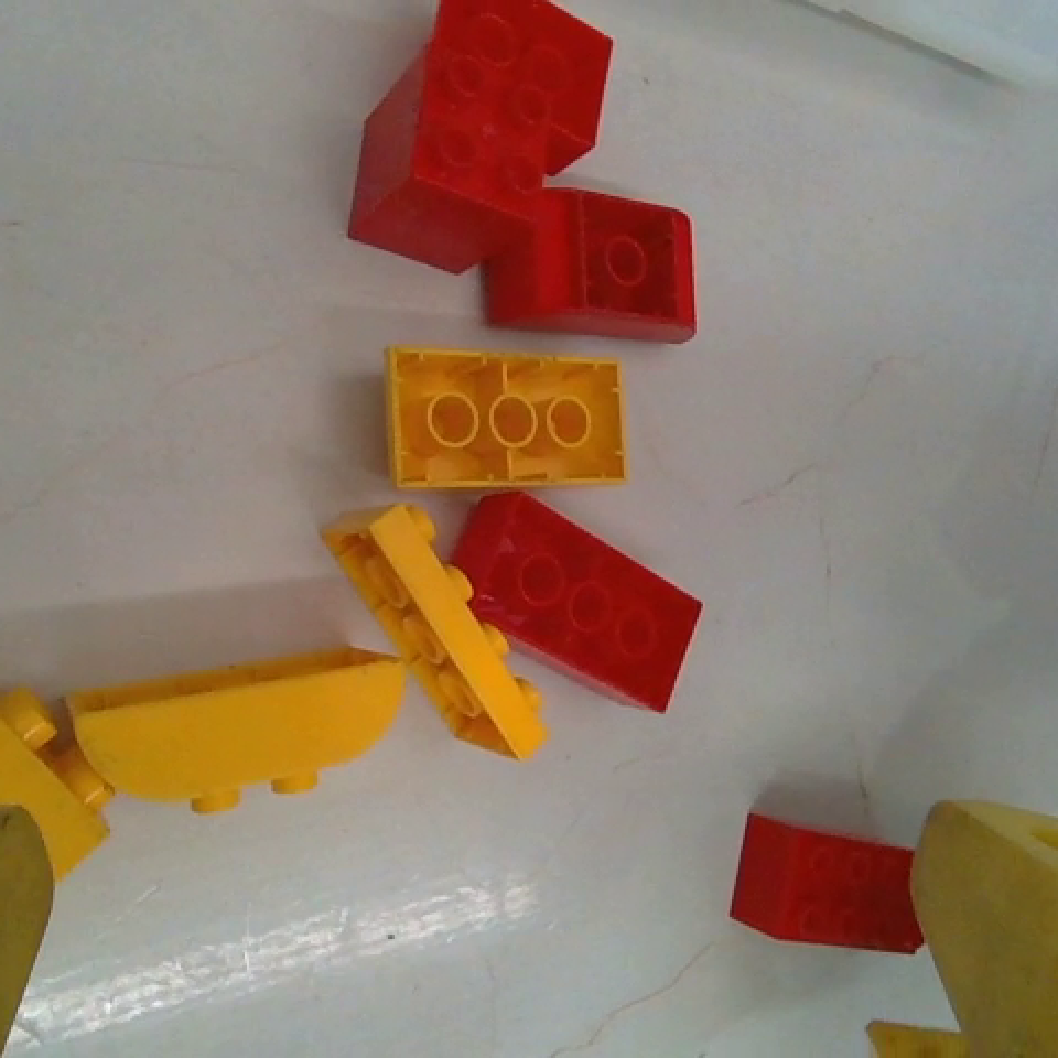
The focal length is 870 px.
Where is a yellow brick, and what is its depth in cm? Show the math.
Pixel: (479, 419)
Edges: (505, 355), (505, 483)
Apparent span = 483 - 355 = 128 px
Real span ~ 3.1 cm
Distance from the camera = focal length * real span / apparent span = 870 * 3.1 / 128 = 21.1 cm
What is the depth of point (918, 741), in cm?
30.4
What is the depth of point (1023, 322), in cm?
34.6
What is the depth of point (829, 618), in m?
0.28
